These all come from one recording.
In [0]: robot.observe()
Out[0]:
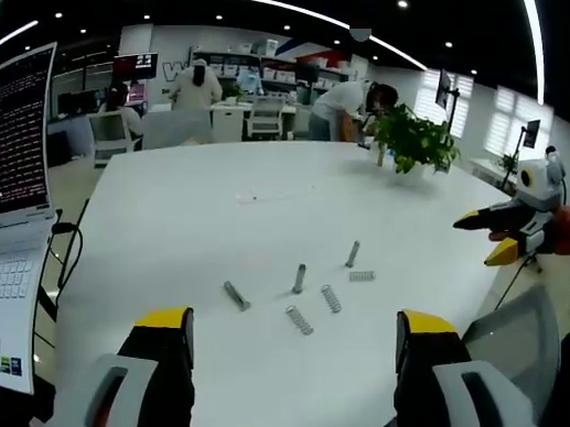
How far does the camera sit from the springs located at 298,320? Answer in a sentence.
Its depth is about 0.33 meters.
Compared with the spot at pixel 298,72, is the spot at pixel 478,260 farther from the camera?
no
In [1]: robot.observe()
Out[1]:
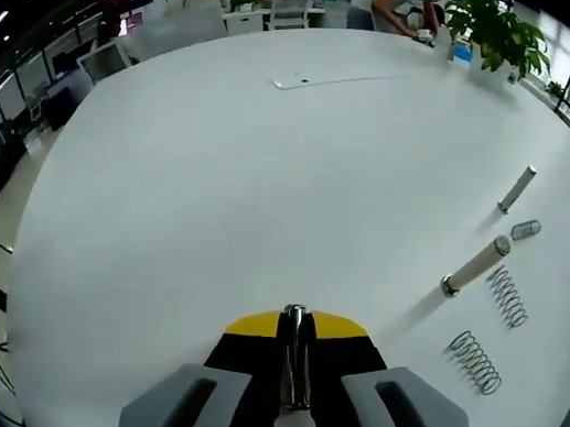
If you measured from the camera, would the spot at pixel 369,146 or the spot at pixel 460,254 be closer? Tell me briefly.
Going with the spot at pixel 460,254.
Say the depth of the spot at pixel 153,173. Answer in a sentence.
It's roughly 0.21 meters from the lens.
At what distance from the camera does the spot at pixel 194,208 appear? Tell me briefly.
Close to 0.18 meters.
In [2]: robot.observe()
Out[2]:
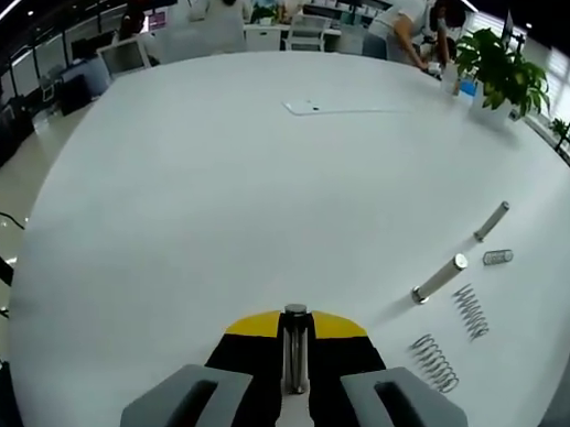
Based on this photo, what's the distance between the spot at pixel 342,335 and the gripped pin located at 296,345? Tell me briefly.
roughly 0.03 meters
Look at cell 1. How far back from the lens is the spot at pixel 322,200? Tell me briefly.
Somewhere near 0.18 meters.
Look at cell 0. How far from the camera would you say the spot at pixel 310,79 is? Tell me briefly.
Roughly 3.84 meters.
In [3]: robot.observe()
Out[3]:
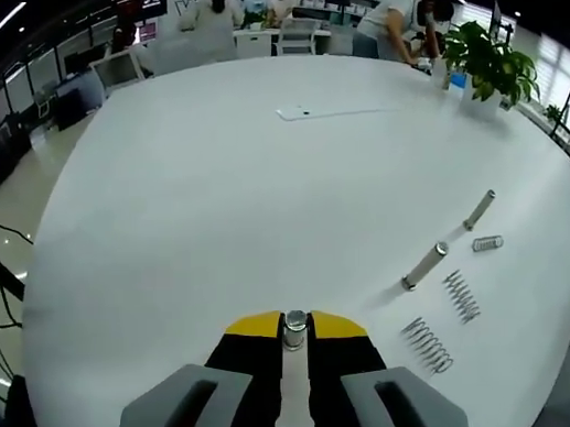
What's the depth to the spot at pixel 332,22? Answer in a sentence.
I'd say 2.82 meters.
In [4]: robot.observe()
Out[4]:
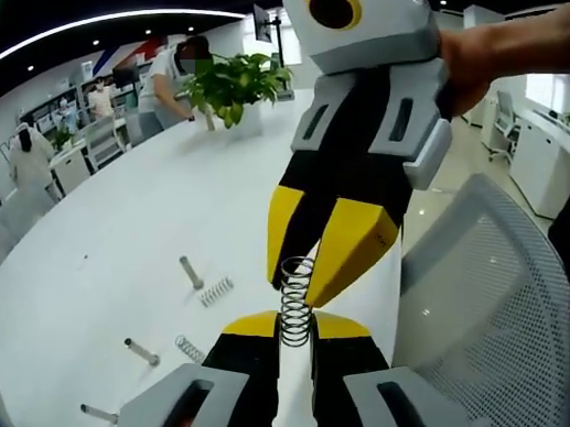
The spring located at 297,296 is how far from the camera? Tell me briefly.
Depth: 0.10 meters.
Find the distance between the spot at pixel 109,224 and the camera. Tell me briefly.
Maybe 0.46 meters.
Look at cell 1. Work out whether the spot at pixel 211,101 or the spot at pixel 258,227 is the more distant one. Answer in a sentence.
The more distant is the spot at pixel 211,101.
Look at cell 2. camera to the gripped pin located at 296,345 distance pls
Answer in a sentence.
It's about 0.10 meters away.
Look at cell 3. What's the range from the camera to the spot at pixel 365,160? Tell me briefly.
0.30 meters.
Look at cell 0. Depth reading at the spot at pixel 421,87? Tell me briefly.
Estimated at 4.83 meters.
